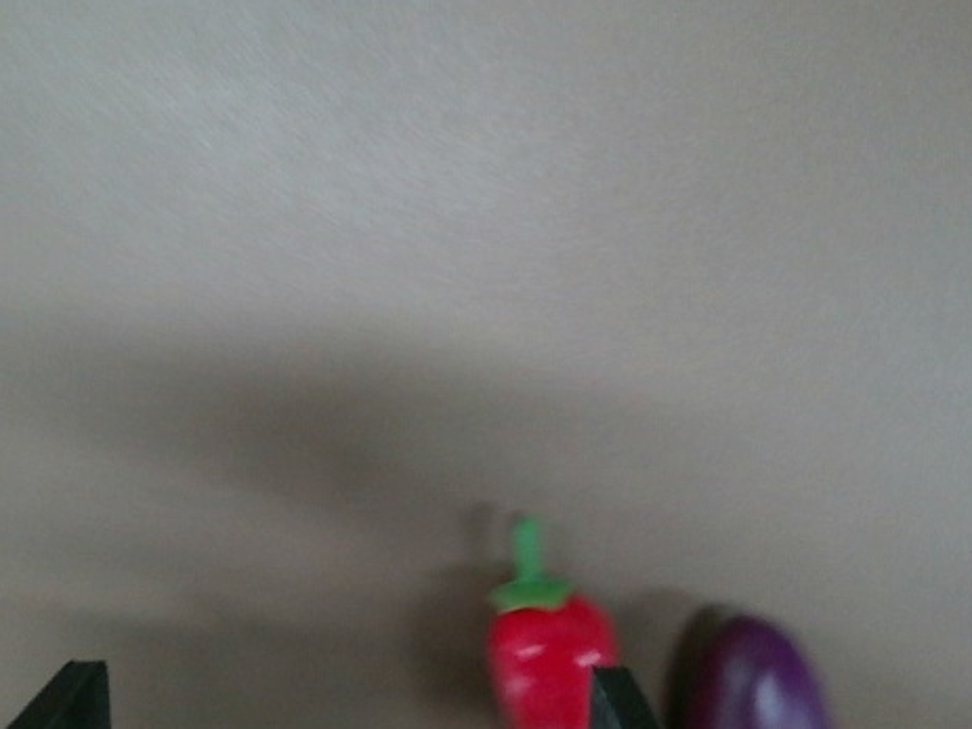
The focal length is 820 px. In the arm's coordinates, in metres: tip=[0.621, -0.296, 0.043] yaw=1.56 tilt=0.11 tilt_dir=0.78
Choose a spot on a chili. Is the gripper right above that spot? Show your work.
Chili: at (548, 702)
Where the gripper would land: (348, 576)
Offset right in the image ≈ 0.049 m
Offset up in the image ≈ -0.029 m
Image right, in the arm's axes = (cos(yaw), sin(yaw)) = (cos(1.56), sin(1.56)) = (0.011, 1.000)
Image up, in the arm's axes = (-sin(yaw), cos(yaw)) = (-1.000, 0.011)
Move = offset right · image right + offset up · image up = 0.049 · (0.011, 1.000) + (-0.029) · (-1.000, 0.011) = (0.030, 0.049) m
New position = tip + move = (0.621, -0.296) + (0.030, 0.049) = (0.651, -0.247) m
Distance to move = √(0.030² + 0.049²) = 0.057 m
Lined up (within 0.02 m)? 0.057 ≥ 0.02, so no
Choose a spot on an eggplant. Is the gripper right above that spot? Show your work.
Eggplant: at (763, 715)
Where the gripper would land: (348, 576)
Offset right in the image ≈ 0.102 m
Offset up in the image ≈ -0.032 m
Image right, in the arm's axes = (cos(yaw), sin(yaw)) = (cos(1.56), sin(1.56)) = (0.011, 1.000)
Image up, in the arm's axes = (-sin(yaw), cos(yaw)) = (-1.000, 0.011)
Move = offset right · image right + offset up · image up = 0.102 · (0.011, 1.000) + (-0.032) · (-1.000, 0.011) = (0.033, 0.102) m
New position = tip + move = (0.621, -0.296) + (0.033, 0.102) = (0.654, -0.194) m
Distance to move = √(0.033² + 0.102²) = 0.107 m
Lined up (within 0.02 m)? 0.107 ≥ 0.02, so no
